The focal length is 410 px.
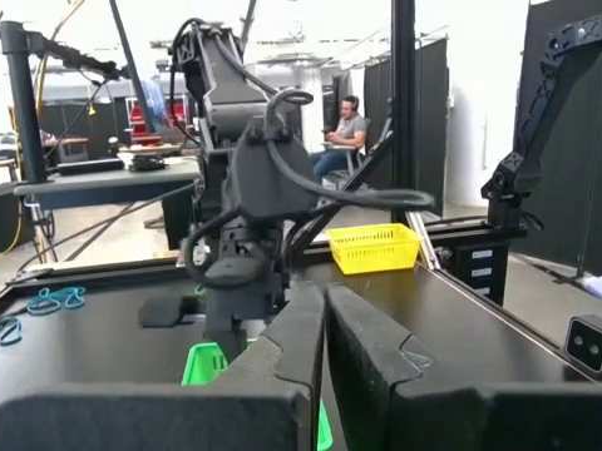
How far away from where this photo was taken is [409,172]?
31.75 inches

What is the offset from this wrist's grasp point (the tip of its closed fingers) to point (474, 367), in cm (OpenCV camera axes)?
(17.9, 13.2, 32.7)

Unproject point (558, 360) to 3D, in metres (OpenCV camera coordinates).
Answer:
(0.279, 0.146, 0.444)

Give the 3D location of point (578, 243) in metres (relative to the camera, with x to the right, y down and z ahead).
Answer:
(1.616, 0.106, 2.401)

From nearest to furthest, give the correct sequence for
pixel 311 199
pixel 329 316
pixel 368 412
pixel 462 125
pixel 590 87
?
1. pixel 368 412
2. pixel 329 316
3. pixel 311 199
4. pixel 590 87
5. pixel 462 125

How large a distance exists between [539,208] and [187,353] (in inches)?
105.69

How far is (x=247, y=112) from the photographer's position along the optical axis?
0.362 m

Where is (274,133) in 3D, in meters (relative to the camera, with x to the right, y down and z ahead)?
(-0.019, -0.064, 0.283)

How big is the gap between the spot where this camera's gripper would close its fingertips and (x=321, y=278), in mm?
597

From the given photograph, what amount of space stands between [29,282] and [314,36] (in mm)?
4106

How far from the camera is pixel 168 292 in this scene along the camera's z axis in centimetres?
67.8

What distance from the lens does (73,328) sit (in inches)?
22.44

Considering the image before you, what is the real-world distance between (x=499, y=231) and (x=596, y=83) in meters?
1.886

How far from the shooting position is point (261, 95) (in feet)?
1.286

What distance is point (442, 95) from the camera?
3.557 m

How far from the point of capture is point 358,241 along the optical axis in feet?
2.651

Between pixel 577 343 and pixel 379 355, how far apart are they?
0.470 m

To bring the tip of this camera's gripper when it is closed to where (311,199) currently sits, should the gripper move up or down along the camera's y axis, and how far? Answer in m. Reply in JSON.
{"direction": "up", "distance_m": 0.038}

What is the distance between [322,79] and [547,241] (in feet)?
9.193

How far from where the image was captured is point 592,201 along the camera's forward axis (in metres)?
2.283

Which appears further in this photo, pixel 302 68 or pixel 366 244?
pixel 302 68

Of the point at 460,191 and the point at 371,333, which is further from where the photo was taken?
the point at 460,191

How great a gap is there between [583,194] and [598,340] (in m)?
2.329

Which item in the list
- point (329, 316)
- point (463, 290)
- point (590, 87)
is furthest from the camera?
point (590, 87)

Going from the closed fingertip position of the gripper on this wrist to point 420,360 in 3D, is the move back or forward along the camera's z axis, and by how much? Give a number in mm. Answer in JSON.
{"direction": "back", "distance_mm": 45}

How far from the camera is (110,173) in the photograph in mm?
1171

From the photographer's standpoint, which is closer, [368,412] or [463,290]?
[368,412]
